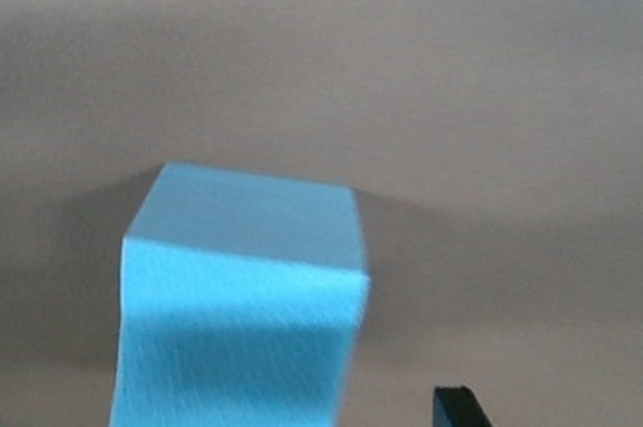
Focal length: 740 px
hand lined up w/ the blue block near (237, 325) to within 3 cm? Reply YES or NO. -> YES
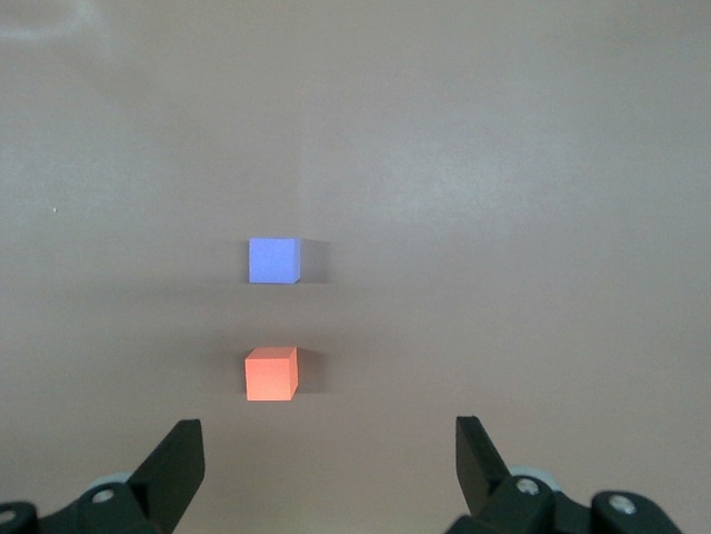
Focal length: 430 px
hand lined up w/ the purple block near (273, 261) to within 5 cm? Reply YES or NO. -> NO
